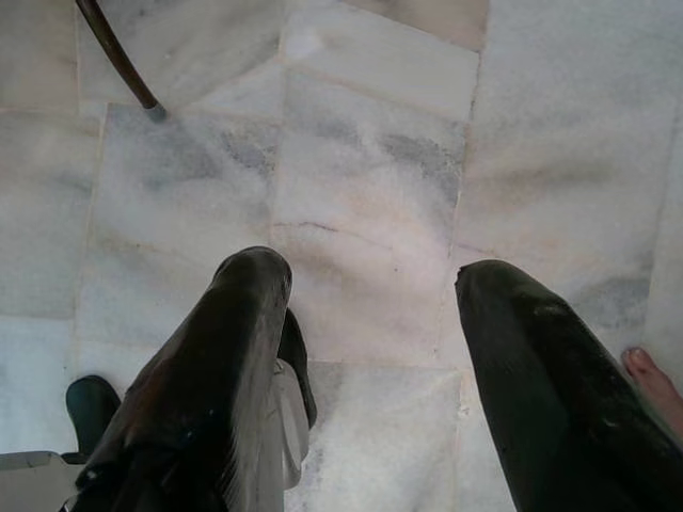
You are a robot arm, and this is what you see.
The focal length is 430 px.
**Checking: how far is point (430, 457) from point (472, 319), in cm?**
65.9

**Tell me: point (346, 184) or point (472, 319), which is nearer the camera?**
point (472, 319)

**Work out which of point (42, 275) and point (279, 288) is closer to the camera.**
point (279, 288)

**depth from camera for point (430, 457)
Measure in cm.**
66.1

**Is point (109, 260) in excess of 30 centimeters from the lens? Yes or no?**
Yes

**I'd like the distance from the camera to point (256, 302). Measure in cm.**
7.4

